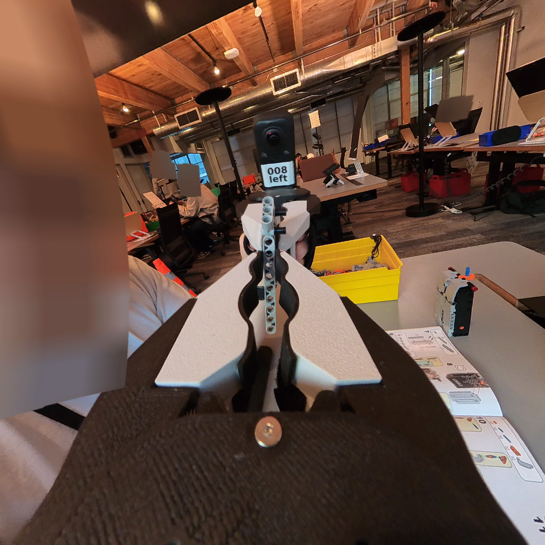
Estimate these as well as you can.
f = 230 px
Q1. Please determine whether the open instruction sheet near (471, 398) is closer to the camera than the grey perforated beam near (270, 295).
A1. Nope

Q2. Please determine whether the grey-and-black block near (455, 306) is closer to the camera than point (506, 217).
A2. Yep

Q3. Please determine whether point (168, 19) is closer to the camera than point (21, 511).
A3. Nope

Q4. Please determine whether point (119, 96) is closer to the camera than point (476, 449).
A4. Nope

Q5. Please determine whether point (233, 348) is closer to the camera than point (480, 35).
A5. Yep

